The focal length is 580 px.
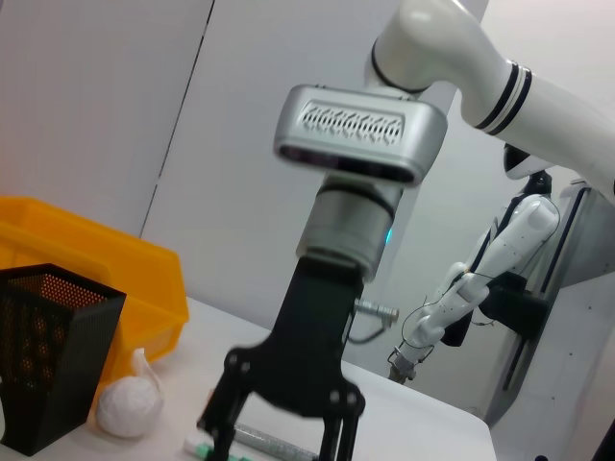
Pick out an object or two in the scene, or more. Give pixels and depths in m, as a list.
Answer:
- paper ball [128,404]: 0.465 m

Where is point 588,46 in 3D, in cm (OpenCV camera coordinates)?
(113.0, -73.7, 232.8)

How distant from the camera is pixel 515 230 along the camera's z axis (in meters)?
1.899

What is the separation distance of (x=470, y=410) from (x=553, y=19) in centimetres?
158.2

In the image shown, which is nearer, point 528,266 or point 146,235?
point 146,235

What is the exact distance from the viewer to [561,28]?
233.9 centimetres

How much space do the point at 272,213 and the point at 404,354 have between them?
1.335m

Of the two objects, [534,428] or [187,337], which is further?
[534,428]

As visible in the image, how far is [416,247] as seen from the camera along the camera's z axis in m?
2.523

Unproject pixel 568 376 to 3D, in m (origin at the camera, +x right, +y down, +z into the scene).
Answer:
(0.896, 0.481, 1.986)

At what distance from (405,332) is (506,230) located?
19.51 inches

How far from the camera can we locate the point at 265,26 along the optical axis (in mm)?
905

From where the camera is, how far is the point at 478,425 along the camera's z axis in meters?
0.786

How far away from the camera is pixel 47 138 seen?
2.208 ft

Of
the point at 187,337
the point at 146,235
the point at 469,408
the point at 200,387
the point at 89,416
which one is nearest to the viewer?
the point at 89,416

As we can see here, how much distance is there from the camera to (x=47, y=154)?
68.1 centimetres

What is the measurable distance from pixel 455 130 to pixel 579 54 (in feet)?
1.787

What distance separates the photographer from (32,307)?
394mm
